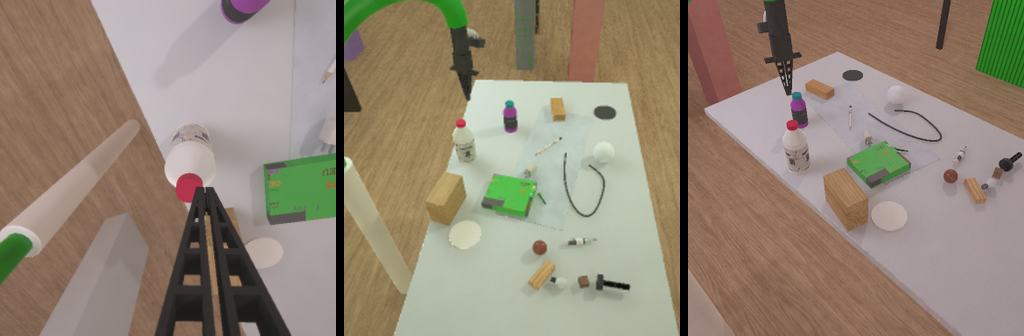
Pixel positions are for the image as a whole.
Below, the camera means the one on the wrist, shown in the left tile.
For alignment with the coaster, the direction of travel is right.
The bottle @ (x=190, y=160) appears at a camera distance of 243 mm.
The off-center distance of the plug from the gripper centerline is 210 mm to the right.
